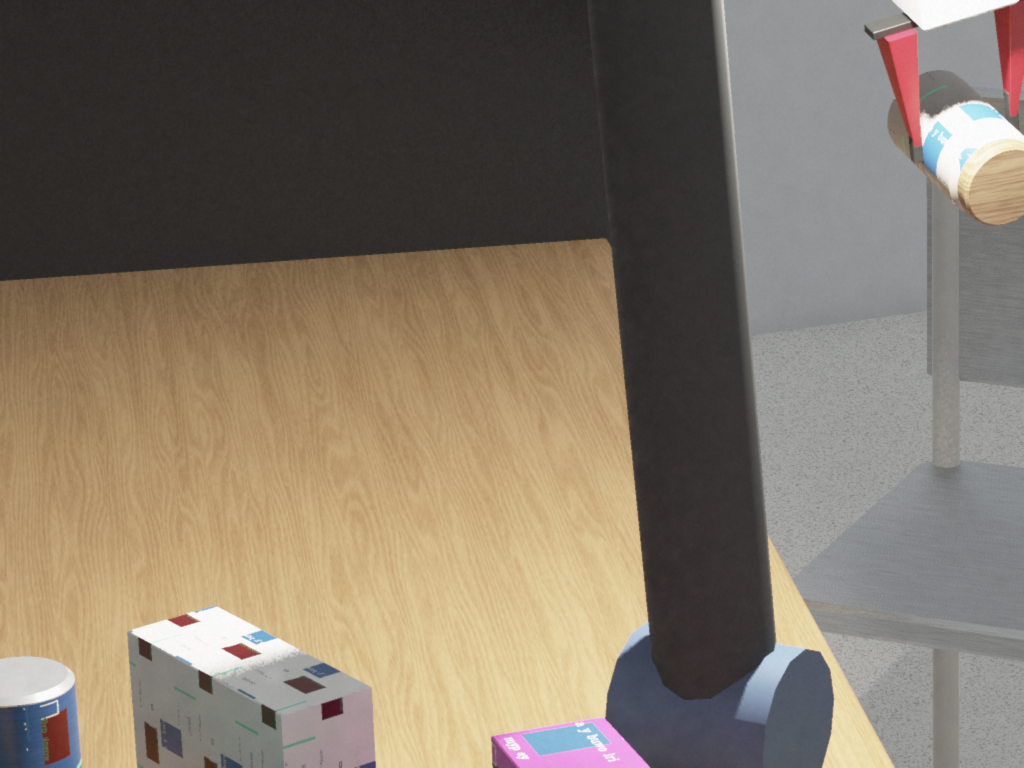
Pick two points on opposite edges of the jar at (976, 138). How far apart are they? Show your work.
True size ~ 6.3 cm
Opposite edges: (933, 182), (1000, 115)
Size in pixels = sqrt((1000 - 933)**2 + (182 - 115)**2) = 95 px
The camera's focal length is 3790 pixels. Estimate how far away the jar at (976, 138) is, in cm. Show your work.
Distance from the camera = focal length * true size / size in pixels = 3790 * 6.3 / 95 = 251.3 cm
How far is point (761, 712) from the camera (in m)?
2.27
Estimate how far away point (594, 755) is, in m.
2.04
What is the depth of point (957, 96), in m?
2.55
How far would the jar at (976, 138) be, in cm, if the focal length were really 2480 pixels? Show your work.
Distance from the camera = focal length * true size / size in pixels = 2480 * 6.3 / 95 = 164.5 cm
